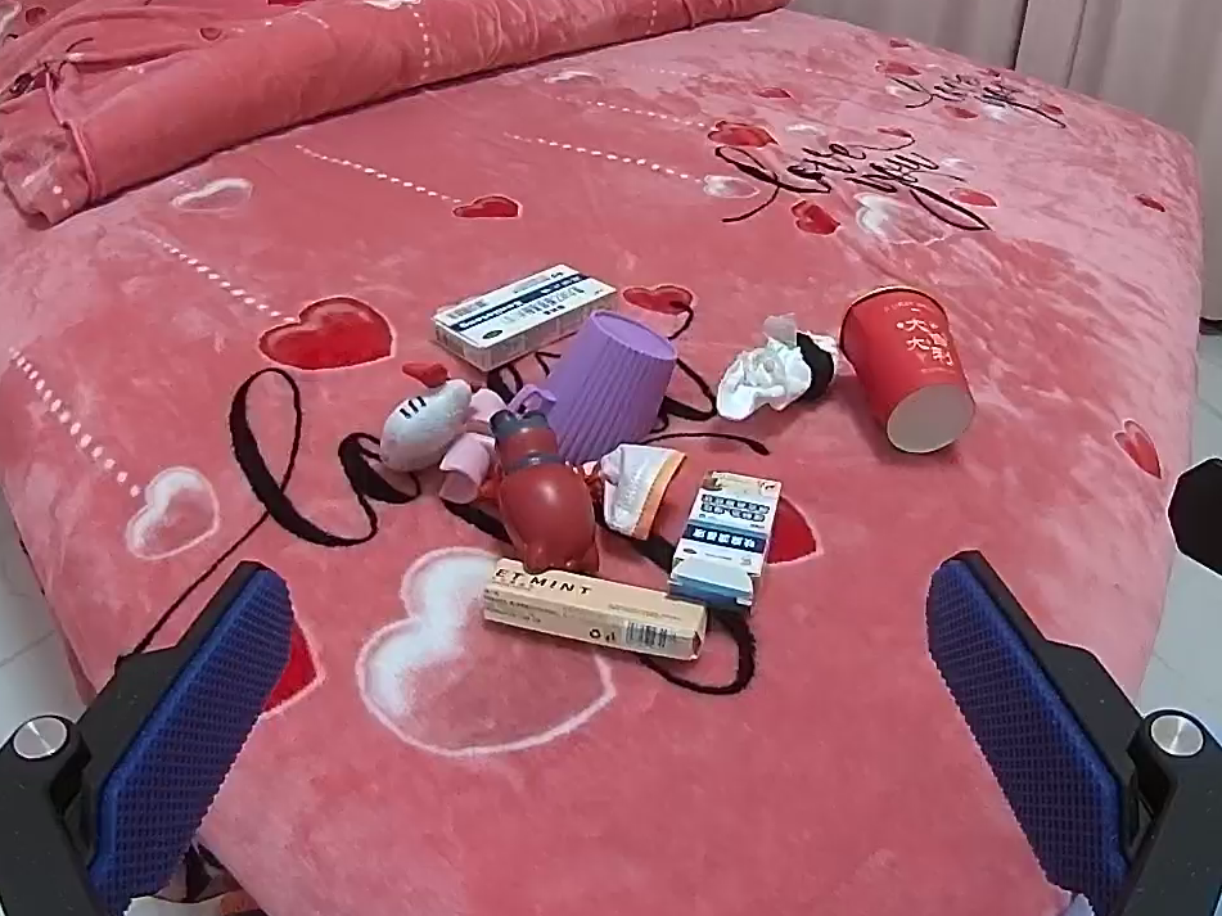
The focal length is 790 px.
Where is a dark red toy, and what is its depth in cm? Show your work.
Pixel: (540, 493)
Endpoints: (495, 502), (587, 486)
Size in pixels = √((587 - 495)² + (502 - 486)²) = 93 px
Actual size ≈ 4.2 cm
Depth = focal length × actual size / size in pixels = 790 × 4.2 / 93 = 35.7 cm
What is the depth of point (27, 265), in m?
0.600
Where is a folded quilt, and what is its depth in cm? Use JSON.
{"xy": [379, 57], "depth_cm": 93.3}
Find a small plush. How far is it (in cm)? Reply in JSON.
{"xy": [424, 423], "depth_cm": 37.3}
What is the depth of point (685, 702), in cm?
28.5
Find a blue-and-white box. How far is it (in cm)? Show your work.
Pixel: (729, 541)
Endpoints: (686, 527), (767, 551)
Size in pixels = √((767 - 686)² + (551 - 527)²) = 84 px
Actual size ≈ 3.7 cm
Depth = focal length × actual size / size in pixels = 790 × 3.7 / 84 = 34.8 cm
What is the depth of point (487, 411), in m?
0.414
